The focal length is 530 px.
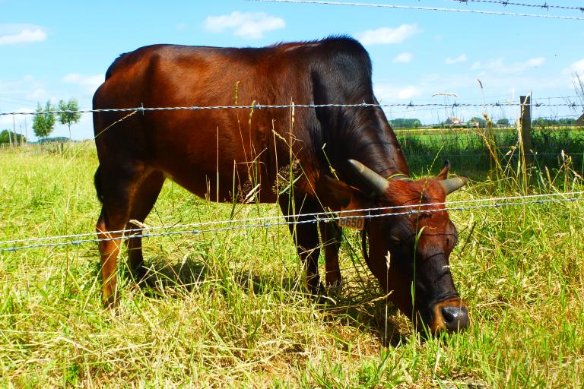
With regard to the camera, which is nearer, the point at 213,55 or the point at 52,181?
the point at 213,55

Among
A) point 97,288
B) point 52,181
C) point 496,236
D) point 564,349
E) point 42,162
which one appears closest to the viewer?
point 564,349

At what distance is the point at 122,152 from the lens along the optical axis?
14.4 ft

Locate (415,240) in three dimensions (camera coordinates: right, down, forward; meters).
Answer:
(0.72, 0.27, 3.10)

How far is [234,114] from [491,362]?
8.31 feet

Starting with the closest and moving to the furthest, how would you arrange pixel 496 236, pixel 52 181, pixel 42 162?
1. pixel 496 236
2. pixel 52 181
3. pixel 42 162

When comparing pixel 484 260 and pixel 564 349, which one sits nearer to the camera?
pixel 564 349

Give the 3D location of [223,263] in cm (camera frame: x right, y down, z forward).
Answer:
(-42, 42, 327)

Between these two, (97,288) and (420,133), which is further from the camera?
(420,133)

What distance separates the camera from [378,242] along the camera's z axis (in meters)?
3.36

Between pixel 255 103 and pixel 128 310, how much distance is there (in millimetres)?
1778

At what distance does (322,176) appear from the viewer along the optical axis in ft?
12.7

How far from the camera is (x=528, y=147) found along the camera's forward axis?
853cm

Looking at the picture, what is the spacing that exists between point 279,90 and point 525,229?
2.20 meters

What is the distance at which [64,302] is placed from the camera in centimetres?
346

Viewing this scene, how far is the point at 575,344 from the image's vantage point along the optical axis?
9.46 feet

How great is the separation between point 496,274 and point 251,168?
6.34ft

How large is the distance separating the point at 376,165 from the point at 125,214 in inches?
84.2

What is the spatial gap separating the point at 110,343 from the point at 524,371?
214 cm

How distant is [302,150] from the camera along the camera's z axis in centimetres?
394

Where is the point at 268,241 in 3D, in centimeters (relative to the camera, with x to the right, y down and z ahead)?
(-17, 34, 384)

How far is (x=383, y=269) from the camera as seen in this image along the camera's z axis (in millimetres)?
3371

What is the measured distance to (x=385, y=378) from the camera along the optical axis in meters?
2.66
